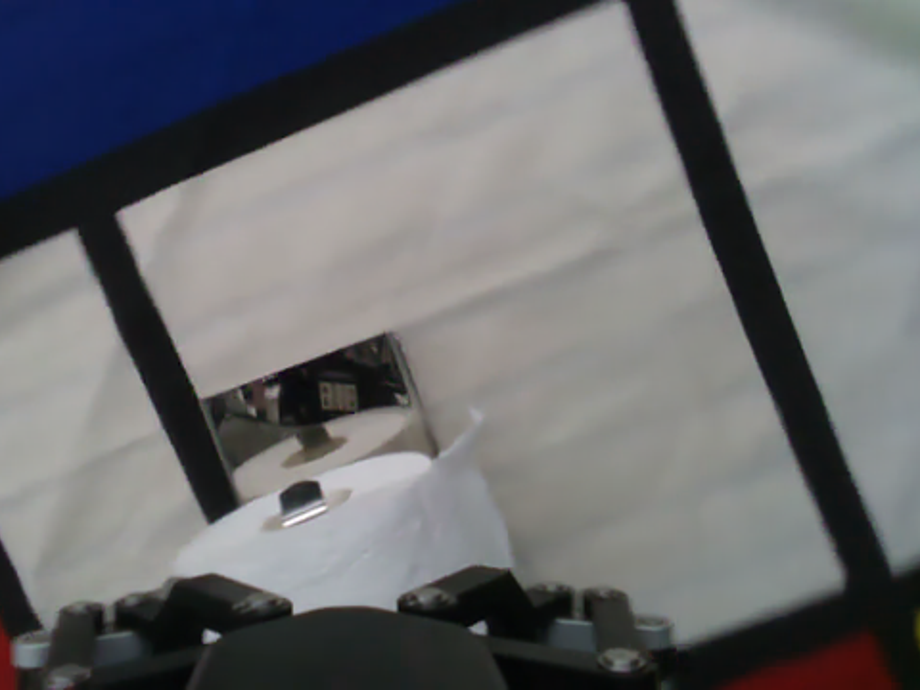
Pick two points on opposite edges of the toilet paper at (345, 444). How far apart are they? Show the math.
Physical size ≈ 9.1 cm
Endpoints: (234, 475), (421, 424)
Size in pixels = √((421 − 234)² + (475 − 424)²) = 194 px
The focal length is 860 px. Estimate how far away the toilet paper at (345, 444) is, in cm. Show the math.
Distance = focal length × physical size / size in pixels = 860 × 9.1 / 194 = 40.3 cm
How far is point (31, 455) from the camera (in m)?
0.416
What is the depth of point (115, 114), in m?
0.396
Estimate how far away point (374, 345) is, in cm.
40.0
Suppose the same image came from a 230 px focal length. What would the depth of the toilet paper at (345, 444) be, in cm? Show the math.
Distance = focal length × physical size / size in pixels = 230 × 9.1 / 194 = 10.8 cm
